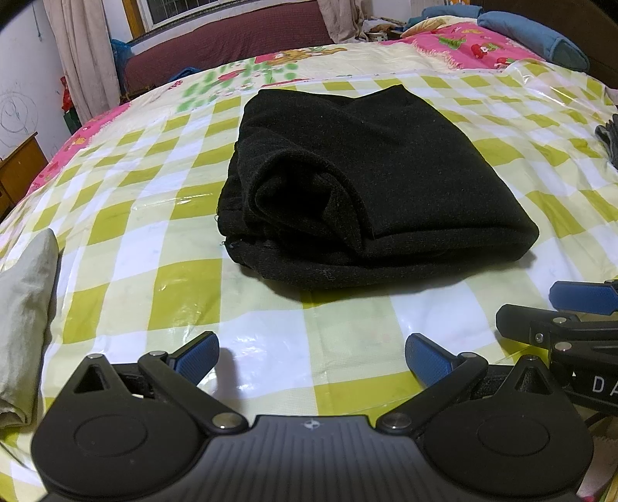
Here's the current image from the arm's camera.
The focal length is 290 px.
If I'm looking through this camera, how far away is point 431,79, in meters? 0.488 m
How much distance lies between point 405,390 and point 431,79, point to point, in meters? 0.627 m
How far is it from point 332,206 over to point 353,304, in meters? 0.061 m
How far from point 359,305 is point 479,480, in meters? 0.137 m
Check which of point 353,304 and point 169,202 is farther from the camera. point 169,202
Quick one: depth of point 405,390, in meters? 0.133 m
